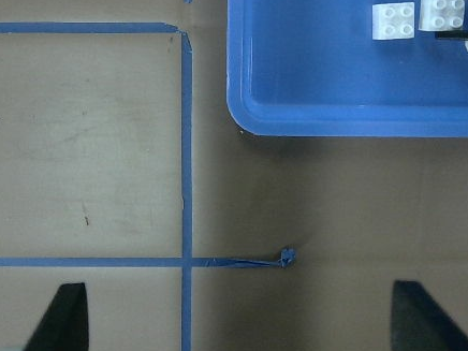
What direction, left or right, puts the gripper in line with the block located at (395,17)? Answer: right
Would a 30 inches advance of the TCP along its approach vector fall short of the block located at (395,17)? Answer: No.
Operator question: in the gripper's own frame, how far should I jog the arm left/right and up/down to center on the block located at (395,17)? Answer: Right 6.2 inches / up 4.2 inches.
